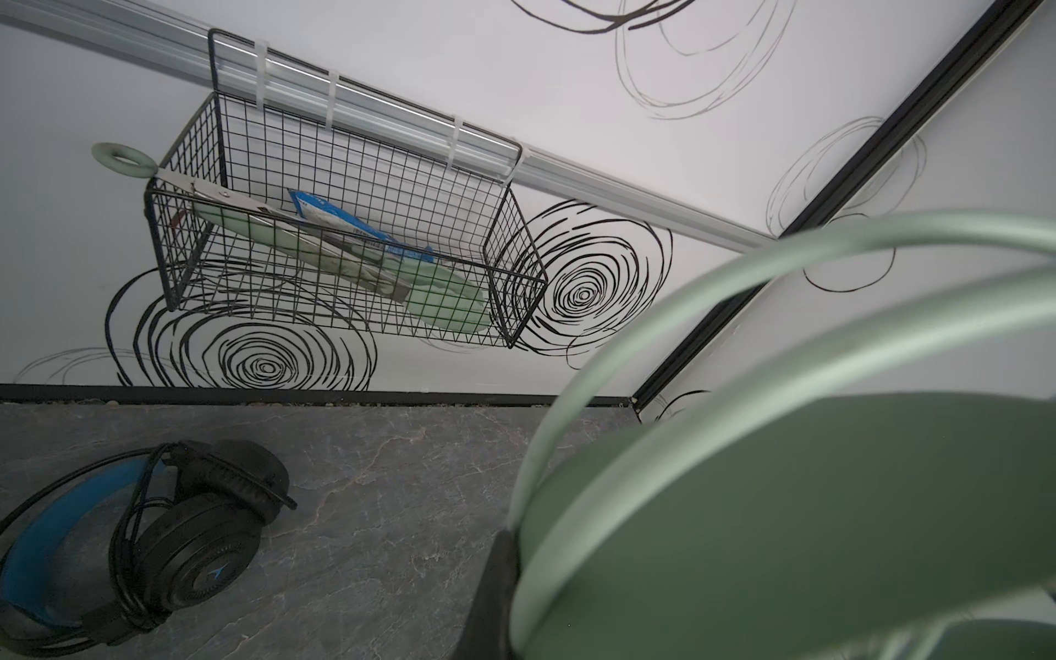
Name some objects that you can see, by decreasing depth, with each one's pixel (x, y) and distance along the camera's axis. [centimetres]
black headphones: [194, 518], 34.4 cm
blue packet: [311, 207], 30.8 cm

